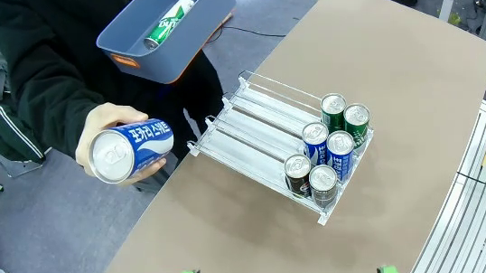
Q1. If this photo were placed immediately to the left of another photo, would the green can at pixel (356, 114) be closer to the join than to this photo's outer edge?
A1. yes

Q2. Rotate the picture 90 degrees anticlockwise: which edge, top or bottom, is the green can at pixel (356, 114) now closer to?
A2. top

